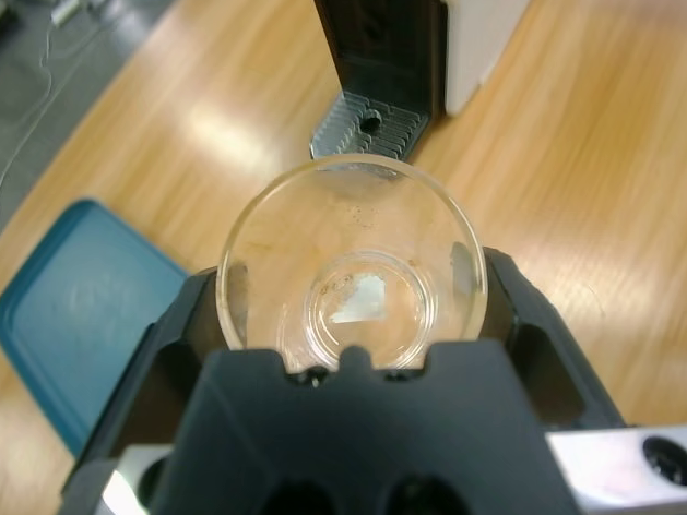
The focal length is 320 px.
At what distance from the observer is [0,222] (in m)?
1.668

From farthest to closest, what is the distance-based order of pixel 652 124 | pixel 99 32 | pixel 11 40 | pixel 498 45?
1. pixel 11 40
2. pixel 99 32
3. pixel 498 45
4. pixel 652 124

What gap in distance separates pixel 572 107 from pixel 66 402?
49.6cm

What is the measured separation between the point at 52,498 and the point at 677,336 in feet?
1.584

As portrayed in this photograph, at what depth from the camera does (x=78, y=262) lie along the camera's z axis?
33.6 cm

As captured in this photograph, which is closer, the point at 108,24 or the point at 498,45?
the point at 498,45

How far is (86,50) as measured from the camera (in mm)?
1972

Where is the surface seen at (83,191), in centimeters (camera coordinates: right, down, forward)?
(-29.1, -7.4, 37.3)

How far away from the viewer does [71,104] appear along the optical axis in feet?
5.999

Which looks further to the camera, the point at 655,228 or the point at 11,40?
the point at 11,40

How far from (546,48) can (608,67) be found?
0.052 metres

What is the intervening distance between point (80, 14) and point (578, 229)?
3.118 metres

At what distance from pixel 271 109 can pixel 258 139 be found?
0.035 meters

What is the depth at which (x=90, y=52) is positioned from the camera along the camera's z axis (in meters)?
1.956

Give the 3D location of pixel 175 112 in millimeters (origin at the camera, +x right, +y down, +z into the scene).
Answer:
(-187, -160, 376)

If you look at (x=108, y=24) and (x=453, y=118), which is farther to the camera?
(x=108, y=24)

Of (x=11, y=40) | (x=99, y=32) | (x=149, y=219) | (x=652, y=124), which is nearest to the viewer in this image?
(x=652, y=124)

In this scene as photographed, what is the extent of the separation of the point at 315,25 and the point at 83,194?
31.5 cm

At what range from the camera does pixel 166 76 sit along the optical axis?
402 millimetres

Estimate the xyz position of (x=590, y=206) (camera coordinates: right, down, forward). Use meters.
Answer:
(0.176, -0.036, 0.229)

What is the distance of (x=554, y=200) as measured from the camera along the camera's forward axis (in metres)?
0.237

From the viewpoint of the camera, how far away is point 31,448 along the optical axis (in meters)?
0.276

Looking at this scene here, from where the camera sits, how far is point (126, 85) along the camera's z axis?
1.372 feet
